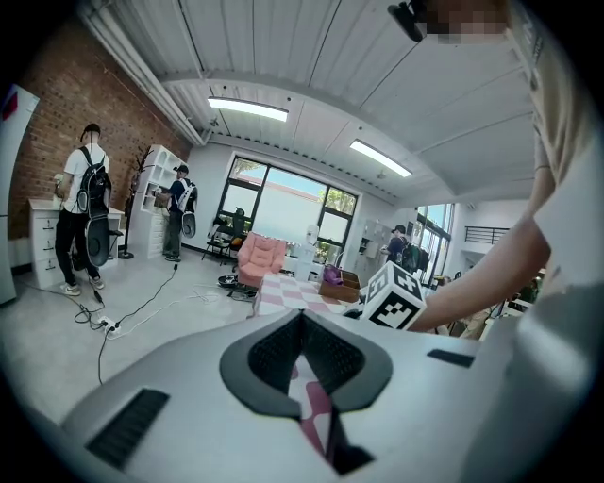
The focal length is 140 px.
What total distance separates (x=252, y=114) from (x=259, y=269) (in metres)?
2.731

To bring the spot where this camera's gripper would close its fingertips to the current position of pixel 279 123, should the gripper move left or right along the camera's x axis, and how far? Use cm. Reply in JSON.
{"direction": "left", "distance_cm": 39.3}

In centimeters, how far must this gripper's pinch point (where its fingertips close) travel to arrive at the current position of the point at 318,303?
48.1

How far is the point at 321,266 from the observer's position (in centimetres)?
357.4

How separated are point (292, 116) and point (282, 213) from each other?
7.344ft

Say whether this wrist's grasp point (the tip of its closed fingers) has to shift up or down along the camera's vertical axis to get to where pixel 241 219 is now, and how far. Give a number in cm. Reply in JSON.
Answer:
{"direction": "up", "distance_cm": 51.7}

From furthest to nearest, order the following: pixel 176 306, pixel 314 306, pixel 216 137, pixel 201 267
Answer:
1. pixel 216 137
2. pixel 201 267
3. pixel 176 306
4. pixel 314 306

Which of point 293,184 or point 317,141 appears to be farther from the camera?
point 293,184

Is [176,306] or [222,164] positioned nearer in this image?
[176,306]

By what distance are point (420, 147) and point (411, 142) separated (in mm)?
180

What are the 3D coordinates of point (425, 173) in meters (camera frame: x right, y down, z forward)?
(2.543, -1.382, 2.183)

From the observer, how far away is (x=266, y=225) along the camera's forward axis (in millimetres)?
3613

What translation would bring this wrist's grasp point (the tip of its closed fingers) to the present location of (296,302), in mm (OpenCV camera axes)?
(-23, 181, 400)

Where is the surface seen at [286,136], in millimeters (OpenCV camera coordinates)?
(-296, -2175, 2557)

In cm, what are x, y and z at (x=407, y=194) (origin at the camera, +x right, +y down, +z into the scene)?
(301.9, -130.0, 336.9)

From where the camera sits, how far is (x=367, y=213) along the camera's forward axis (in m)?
3.785

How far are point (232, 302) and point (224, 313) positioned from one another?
10.74 inches

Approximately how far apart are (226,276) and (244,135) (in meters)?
3.102

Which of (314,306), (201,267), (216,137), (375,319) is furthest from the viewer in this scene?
(216,137)

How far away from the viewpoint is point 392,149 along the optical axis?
2.004 m

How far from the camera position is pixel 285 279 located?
72.8cm

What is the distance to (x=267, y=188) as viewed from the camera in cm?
352.4

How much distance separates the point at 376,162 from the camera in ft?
8.441

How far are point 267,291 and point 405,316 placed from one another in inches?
18.99

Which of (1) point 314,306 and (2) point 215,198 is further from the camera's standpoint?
(2) point 215,198

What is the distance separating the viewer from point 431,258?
13.372 feet

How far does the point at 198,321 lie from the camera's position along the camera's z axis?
1103 millimetres
